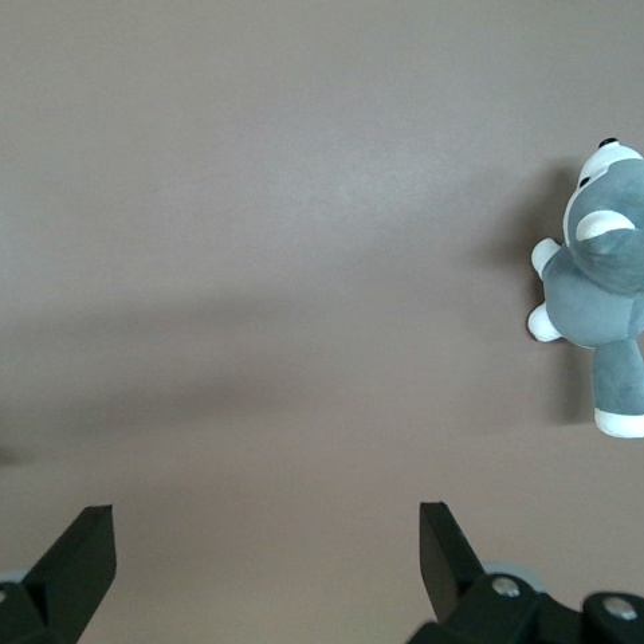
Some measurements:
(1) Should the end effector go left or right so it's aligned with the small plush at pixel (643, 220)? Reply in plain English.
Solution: Hmm, right.
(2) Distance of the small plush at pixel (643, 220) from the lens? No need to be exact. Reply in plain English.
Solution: Close to 403 mm.
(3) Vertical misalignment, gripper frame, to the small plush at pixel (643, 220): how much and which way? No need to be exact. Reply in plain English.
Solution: The small plush at pixel (643, 220) is 112 mm up.
